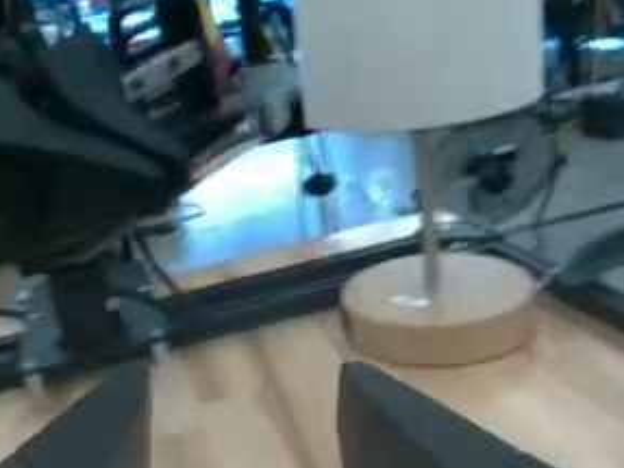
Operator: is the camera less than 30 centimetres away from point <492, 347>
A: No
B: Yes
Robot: A
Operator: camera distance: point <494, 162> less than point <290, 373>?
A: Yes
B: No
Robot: B
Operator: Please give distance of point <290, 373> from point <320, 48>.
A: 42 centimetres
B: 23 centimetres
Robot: B
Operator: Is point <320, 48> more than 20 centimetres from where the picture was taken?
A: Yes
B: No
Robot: A
